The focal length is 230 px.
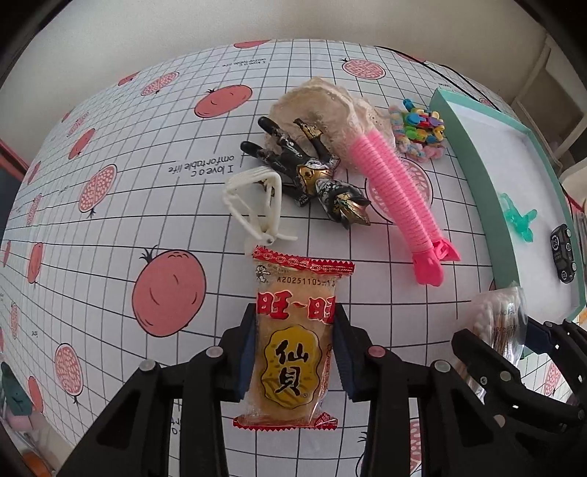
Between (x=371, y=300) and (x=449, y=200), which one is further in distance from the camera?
(x=449, y=200)

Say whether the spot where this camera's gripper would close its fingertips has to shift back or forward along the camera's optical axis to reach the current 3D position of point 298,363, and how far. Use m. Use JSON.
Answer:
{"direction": "back", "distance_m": 0.035}

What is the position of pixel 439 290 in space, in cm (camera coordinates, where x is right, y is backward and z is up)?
(10.8, -13.9, -2.8)

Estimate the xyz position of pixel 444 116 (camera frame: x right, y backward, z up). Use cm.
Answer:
(17.0, -17.4, 15.1)

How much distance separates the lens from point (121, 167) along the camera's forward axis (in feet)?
0.623

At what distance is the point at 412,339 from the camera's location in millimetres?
130

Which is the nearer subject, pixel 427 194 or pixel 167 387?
pixel 167 387

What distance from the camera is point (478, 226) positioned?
5.99 inches

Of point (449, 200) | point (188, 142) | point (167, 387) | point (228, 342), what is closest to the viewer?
point (167, 387)

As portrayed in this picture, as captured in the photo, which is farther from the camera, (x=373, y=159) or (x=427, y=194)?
(x=427, y=194)

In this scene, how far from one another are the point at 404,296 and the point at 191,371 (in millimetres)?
135

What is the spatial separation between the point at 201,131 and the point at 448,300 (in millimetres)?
270

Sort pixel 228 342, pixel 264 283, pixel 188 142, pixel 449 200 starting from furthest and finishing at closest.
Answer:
1. pixel 188 142
2. pixel 449 200
3. pixel 264 283
4. pixel 228 342

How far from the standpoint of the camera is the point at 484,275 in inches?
5.49

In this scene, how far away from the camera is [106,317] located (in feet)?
0.462

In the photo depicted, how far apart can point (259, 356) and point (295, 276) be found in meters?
0.043

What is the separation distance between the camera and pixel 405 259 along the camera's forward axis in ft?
0.482

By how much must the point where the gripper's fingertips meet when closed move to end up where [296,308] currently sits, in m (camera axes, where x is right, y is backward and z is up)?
(0.002, 0.026, 0.008)

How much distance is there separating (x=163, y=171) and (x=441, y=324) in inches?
10.61

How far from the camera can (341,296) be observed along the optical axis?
0.466ft

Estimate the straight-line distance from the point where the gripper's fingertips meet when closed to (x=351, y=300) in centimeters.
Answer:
4.0

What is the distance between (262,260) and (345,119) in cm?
10.7

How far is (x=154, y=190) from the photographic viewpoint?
17.5 centimetres

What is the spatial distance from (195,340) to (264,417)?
0.075 metres

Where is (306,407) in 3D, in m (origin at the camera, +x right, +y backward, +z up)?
(0.007, -0.090, -0.075)

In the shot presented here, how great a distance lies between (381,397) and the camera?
0.054 metres

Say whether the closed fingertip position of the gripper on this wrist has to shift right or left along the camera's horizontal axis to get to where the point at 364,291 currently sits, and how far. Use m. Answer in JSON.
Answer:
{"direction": "right", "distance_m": 0.048}
